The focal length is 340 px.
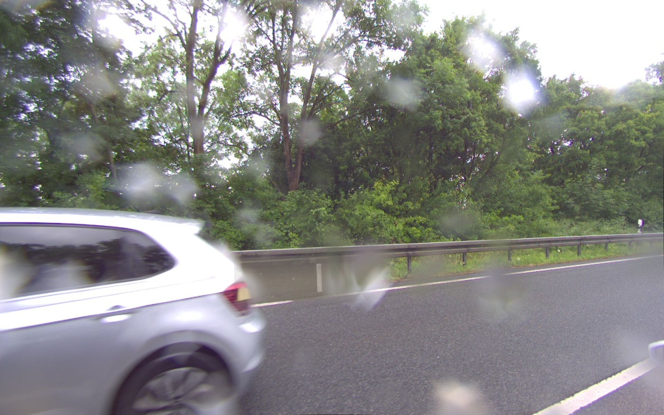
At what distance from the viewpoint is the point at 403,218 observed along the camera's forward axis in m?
12.2

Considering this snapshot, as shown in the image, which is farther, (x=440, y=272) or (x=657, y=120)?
(x=657, y=120)

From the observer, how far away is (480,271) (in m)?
8.55

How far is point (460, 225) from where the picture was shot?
13115mm

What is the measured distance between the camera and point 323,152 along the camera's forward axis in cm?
1280

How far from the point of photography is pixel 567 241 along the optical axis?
38.9 ft

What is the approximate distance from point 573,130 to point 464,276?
56.4ft

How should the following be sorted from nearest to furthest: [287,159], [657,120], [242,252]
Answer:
[242,252], [287,159], [657,120]

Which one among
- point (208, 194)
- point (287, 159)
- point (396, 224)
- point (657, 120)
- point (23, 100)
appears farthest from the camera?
point (657, 120)

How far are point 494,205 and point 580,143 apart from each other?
9.49 meters

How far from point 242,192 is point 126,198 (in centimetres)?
295

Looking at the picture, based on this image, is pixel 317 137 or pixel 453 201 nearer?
pixel 453 201

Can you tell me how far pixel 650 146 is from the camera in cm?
2247

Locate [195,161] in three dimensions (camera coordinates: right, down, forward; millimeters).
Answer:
(-3769, -1259, 9211)

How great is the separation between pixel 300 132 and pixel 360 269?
6.31m

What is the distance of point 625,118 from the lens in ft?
62.1

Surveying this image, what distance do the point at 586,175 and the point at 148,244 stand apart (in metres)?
22.1

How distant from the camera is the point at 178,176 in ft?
28.1

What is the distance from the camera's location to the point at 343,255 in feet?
24.0

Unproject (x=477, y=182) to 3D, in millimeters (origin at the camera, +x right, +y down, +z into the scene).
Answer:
(6551, -1202, 15603)

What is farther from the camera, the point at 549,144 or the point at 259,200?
the point at 549,144

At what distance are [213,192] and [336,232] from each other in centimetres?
368

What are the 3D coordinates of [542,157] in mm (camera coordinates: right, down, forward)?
(13097, -3142, 21404)
